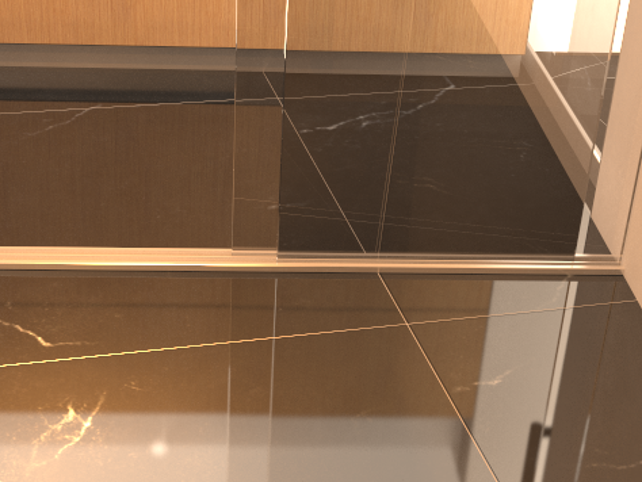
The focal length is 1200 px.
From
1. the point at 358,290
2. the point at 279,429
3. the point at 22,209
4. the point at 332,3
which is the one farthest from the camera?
the point at 22,209

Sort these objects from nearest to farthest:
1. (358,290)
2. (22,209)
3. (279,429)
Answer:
(279,429), (358,290), (22,209)

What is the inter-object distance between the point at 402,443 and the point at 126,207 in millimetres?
1153

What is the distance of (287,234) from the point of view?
2.95 metres

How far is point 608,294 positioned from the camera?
117 inches

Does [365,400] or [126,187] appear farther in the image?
[126,187]

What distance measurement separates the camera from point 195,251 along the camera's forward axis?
301 centimetres

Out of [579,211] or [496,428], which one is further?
[579,211]

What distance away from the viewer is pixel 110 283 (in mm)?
2895

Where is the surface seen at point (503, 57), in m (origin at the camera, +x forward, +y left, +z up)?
(2.75, -0.42, 0.42)

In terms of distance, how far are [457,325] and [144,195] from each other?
0.98m

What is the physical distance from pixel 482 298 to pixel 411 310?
192 mm

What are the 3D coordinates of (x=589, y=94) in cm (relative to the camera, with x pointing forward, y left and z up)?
(281, -63, 34)

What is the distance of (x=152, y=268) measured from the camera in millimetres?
2952

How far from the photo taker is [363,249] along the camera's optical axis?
298cm

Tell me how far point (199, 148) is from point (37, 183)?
1.67ft

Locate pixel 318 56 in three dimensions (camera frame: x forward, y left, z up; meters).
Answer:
(2.72, 0.00, 0.42)

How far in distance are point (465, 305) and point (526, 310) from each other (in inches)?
5.7

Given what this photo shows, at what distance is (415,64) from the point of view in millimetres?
2743

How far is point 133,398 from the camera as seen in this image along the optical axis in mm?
2518

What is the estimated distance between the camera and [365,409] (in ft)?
8.31

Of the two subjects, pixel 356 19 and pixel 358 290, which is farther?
pixel 358 290

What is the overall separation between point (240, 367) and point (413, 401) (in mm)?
384
